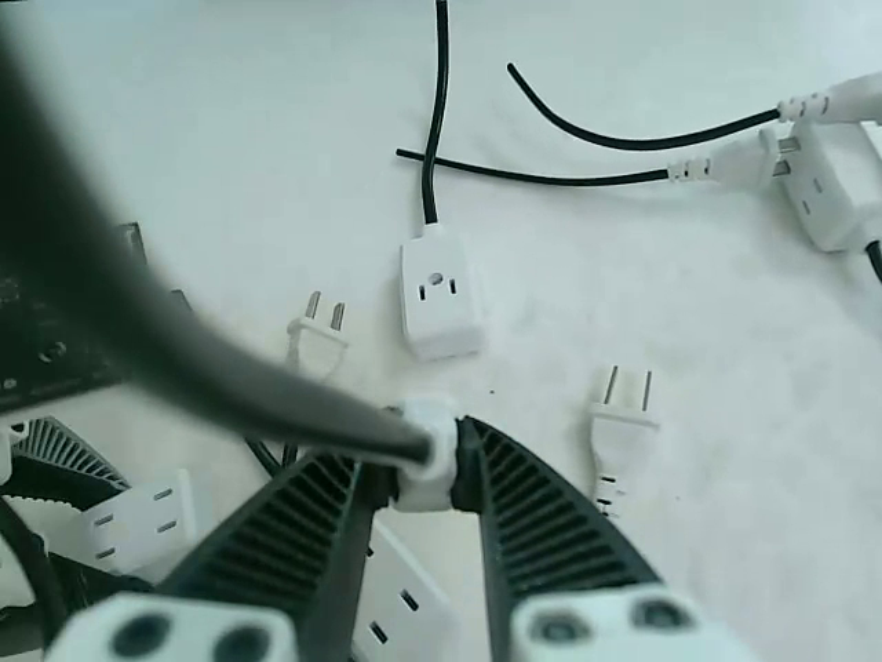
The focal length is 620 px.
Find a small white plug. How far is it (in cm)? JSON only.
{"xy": [317, 345], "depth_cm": 24.1}
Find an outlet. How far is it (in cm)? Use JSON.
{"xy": [405, 624], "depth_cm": 18.0}
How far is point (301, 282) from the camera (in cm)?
27.4
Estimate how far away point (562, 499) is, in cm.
10.1
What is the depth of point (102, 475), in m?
0.22
